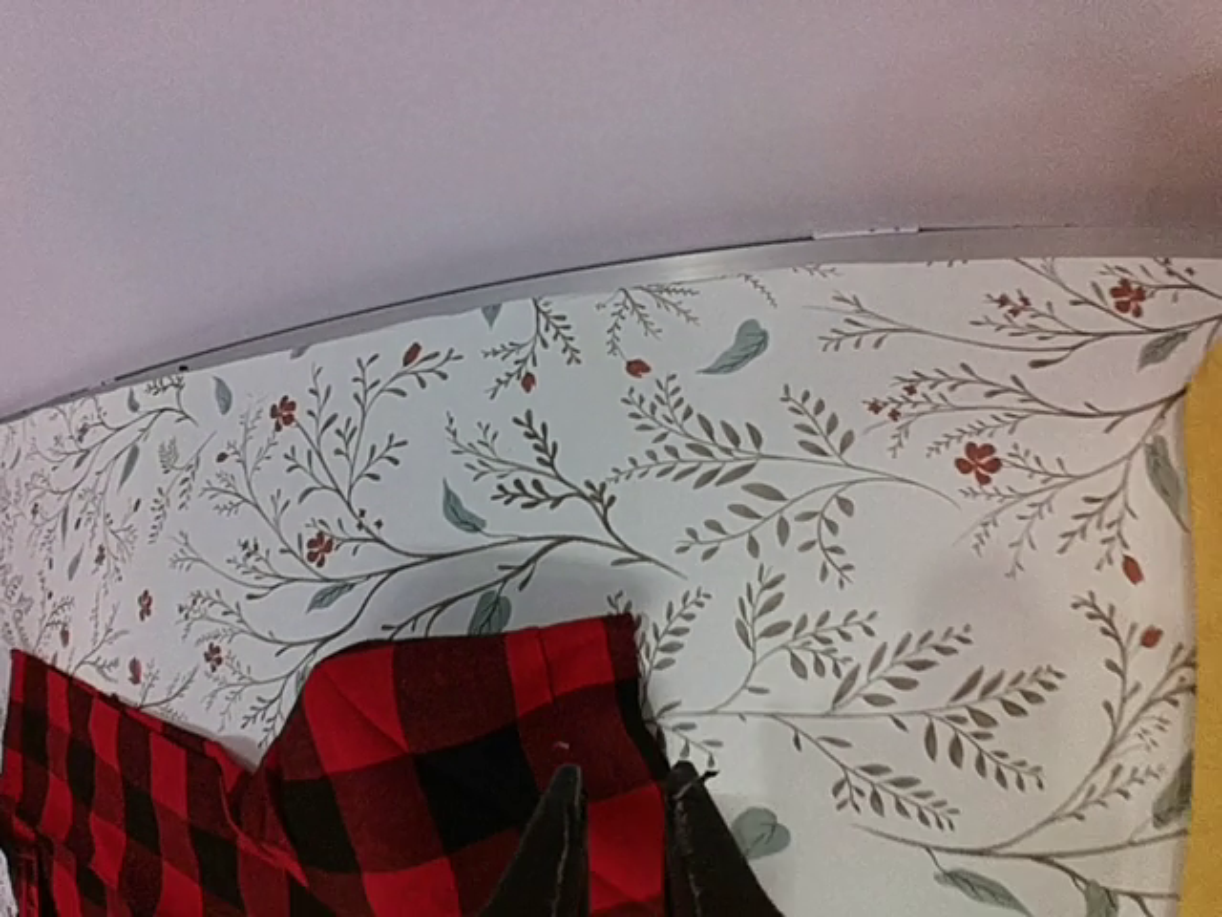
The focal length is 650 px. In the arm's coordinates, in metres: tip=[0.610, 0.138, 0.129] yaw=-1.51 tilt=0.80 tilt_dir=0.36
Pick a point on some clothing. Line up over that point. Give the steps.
Clothing: at (388, 803)
Going straight down, the gripper lands at: (725, 719)
Error right in the image ≈ -0.096 m
Error up in the image ≈ -0.026 m
Image right, in the arm's axes = (cos(yaw), sin(yaw)) = (cos(-1.51), sin(-1.51)) = (0.061, -0.998)
Image up, in the arm's axes = (-sin(yaw), cos(yaw)) = (0.998, 0.061)
Move = error right · image right + error up · image up = -0.096 · (0.061, -0.998) + (-0.026) · (0.998, 0.061) = (-0.032, 0.094) m
Goal = tip + move = (0.610, 0.138) + (-0.032, 0.094) = (0.578, 0.232) m
Distance to move = √((-0.032)² + 0.094²) = 0.099 m
Lined up already (within 0.02 m)? 0.099 ≥ 0.02, so no
